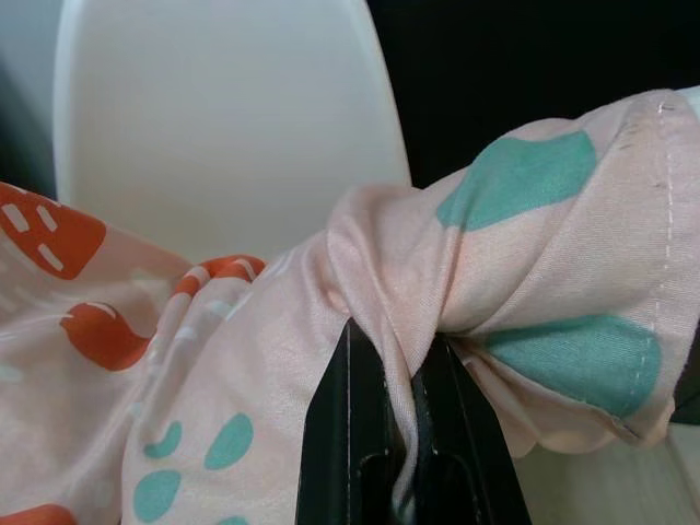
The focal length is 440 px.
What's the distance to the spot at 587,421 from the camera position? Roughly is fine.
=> 10 cm.
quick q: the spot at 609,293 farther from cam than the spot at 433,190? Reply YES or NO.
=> NO.
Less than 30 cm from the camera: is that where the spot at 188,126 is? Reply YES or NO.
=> NO.
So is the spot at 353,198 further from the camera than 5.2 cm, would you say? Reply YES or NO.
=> YES.
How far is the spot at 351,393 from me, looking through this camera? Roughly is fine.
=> 8 cm.
